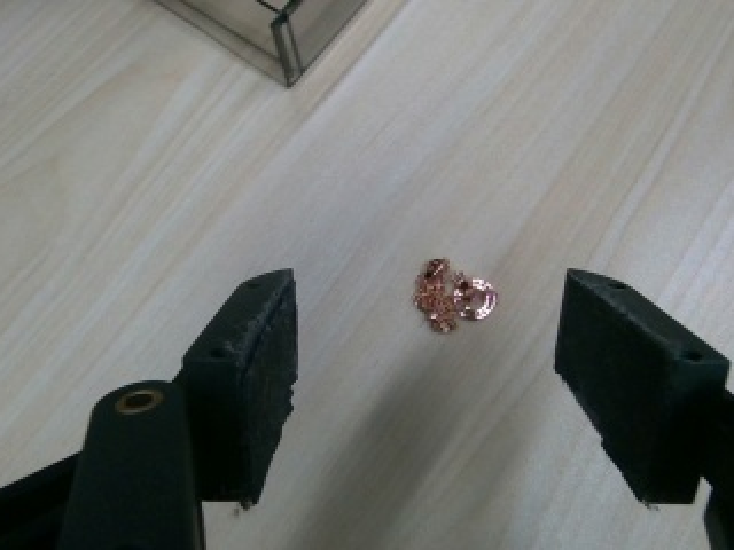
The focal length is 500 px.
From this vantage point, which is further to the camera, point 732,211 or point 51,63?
point 51,63

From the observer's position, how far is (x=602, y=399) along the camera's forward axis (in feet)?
0.281

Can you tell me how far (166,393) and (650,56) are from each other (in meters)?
0.187

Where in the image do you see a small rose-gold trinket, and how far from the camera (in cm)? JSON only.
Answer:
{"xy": [450, 296], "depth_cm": 15.1}

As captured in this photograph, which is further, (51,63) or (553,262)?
(51,63)

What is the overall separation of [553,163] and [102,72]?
16.5 cm

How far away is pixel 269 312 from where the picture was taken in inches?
3.39

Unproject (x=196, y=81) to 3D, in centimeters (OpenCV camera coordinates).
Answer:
(-6.1, -7.0, 18.1)

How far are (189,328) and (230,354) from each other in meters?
0.092

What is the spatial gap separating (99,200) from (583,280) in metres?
0.155

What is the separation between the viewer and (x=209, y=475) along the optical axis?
74mm

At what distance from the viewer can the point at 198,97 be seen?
179 millimetres

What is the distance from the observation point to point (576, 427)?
0.456 feet

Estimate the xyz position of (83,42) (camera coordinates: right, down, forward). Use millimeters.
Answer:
(-106, -88, 190)

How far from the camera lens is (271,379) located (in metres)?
0.085

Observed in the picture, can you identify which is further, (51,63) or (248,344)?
(51,63)

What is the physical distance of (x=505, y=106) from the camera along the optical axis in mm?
169

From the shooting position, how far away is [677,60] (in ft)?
0.553
